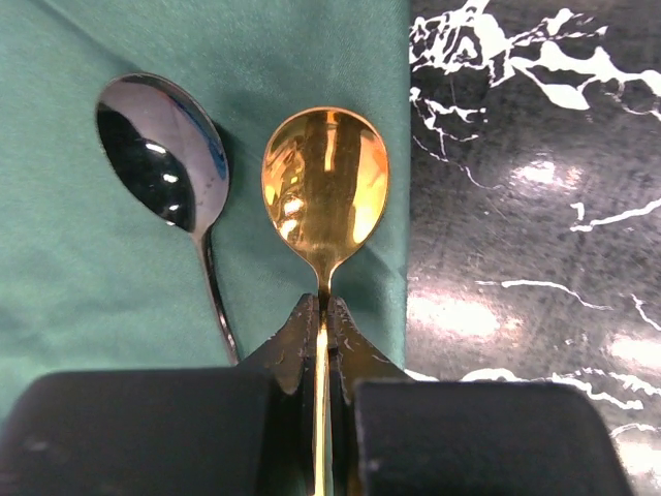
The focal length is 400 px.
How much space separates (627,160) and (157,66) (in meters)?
0.164

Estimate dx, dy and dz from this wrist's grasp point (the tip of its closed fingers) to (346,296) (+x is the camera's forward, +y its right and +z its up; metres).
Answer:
(0.008, 0.008, 0.002)

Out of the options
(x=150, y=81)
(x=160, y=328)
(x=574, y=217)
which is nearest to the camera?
(x=150, y=81)

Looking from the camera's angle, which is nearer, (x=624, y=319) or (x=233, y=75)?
(x=233, y=75)

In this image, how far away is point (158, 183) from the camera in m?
0.133

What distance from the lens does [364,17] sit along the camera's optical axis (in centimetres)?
12.7

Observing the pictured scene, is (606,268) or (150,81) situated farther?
(606,268)

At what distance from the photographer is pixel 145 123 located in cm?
12.4

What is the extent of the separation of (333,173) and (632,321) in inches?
5.25

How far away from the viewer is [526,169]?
0.141 metres

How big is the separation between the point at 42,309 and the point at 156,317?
0.048 m

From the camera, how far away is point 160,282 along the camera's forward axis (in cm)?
15.9

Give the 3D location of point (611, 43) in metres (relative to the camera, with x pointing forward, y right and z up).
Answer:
(0.127, 0.089, 0.066)

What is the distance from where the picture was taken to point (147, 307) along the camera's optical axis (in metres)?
0.163

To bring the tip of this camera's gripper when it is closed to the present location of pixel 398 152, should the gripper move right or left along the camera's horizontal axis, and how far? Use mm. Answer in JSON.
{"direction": "right", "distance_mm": 25}

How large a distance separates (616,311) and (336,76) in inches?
5.46

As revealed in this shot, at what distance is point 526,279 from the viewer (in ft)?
0.503

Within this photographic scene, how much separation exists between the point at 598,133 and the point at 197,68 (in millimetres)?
138

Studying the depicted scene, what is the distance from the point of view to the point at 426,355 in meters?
0.165

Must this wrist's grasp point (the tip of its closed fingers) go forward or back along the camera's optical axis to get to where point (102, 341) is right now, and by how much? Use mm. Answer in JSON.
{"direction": "forward", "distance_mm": 19}

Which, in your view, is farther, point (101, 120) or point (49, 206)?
point (49, 206)

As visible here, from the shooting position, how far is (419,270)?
0.154 meters

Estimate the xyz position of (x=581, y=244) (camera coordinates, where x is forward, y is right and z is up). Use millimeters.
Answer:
(148, 93, 3)

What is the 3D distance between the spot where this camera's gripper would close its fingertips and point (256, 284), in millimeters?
30

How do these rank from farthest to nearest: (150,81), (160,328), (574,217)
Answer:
(160,328)
(574,217)
(150,81)

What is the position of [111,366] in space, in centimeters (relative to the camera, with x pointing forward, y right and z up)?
(17.2, -9.5, -4.9)

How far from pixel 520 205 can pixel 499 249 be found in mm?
18
